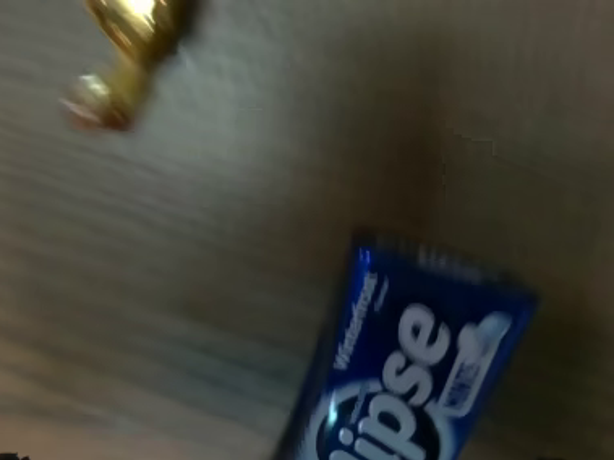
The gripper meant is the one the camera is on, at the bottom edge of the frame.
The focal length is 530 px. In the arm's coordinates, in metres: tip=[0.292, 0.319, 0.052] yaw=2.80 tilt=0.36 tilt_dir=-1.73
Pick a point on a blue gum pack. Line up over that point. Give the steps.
Blue gum pack: pixel (402, 412)
Where the gripper would land: (322, 342)
Error right in the picture ≈ 0.022 m
Error up in the picture ≈ -0.008 m
Picture right, in the arm's axes = (cos(yaw), sin(yaw)) = (cos(2.80), sin(2.80)) = (-0.942, 0.335)
Picture up, in the arm's axes = (-sin(yaw), cos(yaw)) = (-0.335, -0.942)
Move = error right × picture right + error up × picture up = 0.022 × (-0.942, 0.335) + (-0.008) × (-0.335, -0.942) = (-0.018, 0.015) m
Goal = tip + move = (0.292, 0.319) + (-0.018, 0.015) = (0.274, 0.334) m
Length of the move = √((-0.018)² + 0.015²) = 0.023 m
Lined up already (within 0.02 m)? 0.023 ≥ 0.02, so no
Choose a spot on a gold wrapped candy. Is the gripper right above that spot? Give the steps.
Gold wrapped candy: pixel (132, 47)
Where the gripper would land: (322, 342)
Error right in the picture ≈ -0.048 m
Error up in the picture ≈ 0.083 m
Picture right, in the arm's axes = (cos(yaw), sin(yaw)) = (cos(2.80), sin(2.80)) = (-0.942, 0.335)
Picture up, in the arm's axes = (-sin(yaw), cos(yaw)) = (-0.335, -0.942)
Move = error right × picture right + error up × picture up = -0.048 × (-0.942, 0.335) + 0.083 × (-0.335, -0.942) = (0.017, -0.094) m
Goal = tip + move = (0.292, 0.319) + (0.017, -0.094) = (0.309, 0.225) m
Length of the move = √(0.017² + (-0.094)²) = 0.096 m
Lined up (within 0.02 m)? 0.096 ≥ 0.02, so no
